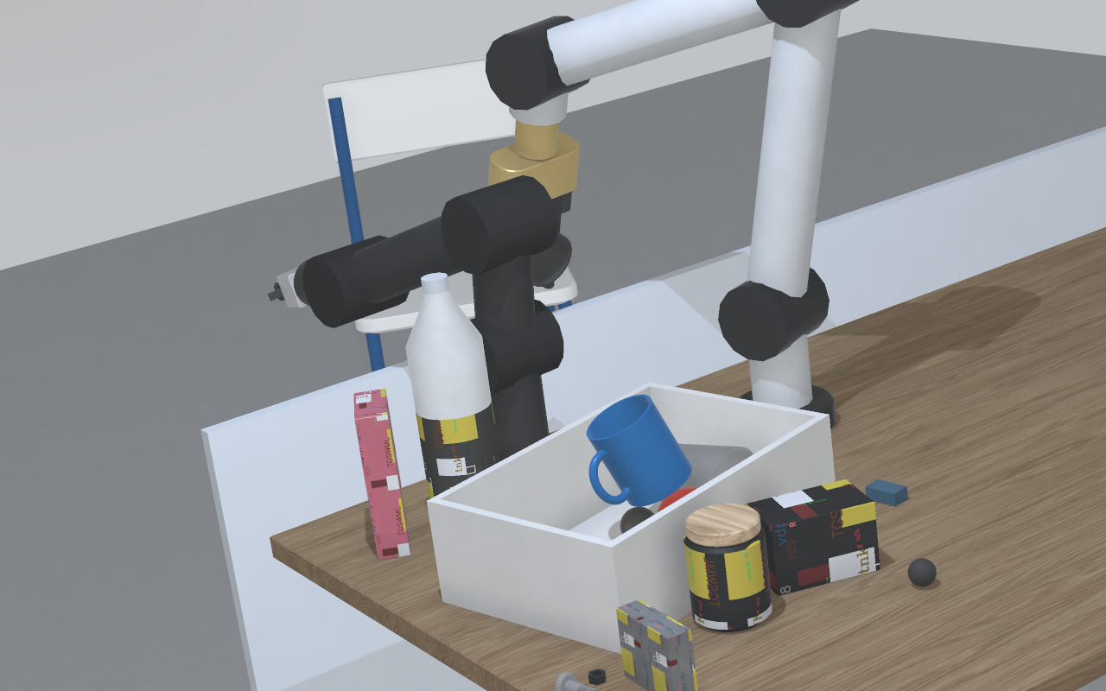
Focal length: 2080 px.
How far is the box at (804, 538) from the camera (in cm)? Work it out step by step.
True span ≈ 12.2 cm
Opposite edges: (767, 548), (875, 520)
Span in pixels = √((875 - 767)² + (548 - 520)²) = 112 px
Depth = focal length × true span / span in pixels = 2080 × 12.2 / 112 = 226.6 cm
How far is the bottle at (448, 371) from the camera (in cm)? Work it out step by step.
True span ≈ 24.0 cm
Opposite edges: (433, 273), (465, 479)
Span in pixels = √((465 - 433)² + (479 - 273)²) = 208 px
Depth = focal length × true span / span in pixels = 2080 × 24.0 / 208 = 240.0 cm
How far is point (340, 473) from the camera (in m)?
2.661
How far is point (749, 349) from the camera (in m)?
2.546
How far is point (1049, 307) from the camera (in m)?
2.912
